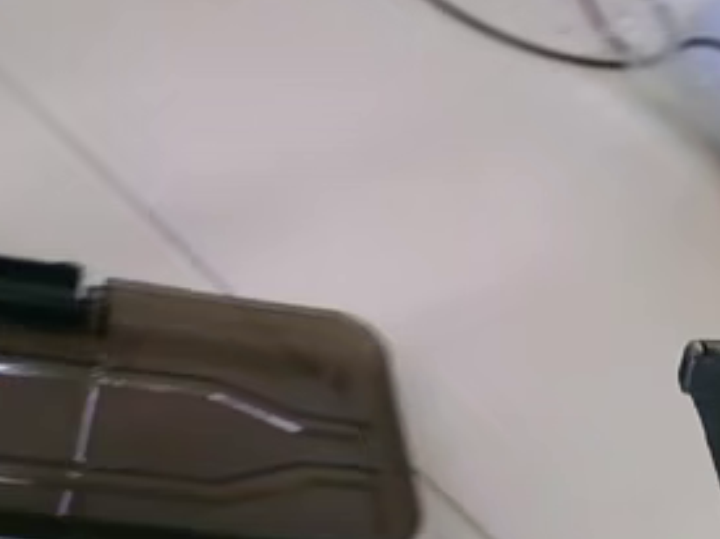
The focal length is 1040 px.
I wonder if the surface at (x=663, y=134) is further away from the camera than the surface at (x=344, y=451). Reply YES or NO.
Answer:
YES
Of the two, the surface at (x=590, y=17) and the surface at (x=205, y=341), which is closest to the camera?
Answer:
the surface at (x=205, y=341)
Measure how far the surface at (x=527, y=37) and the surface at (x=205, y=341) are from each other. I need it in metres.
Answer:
0.301m
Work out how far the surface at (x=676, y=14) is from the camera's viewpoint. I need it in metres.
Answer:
0.468m
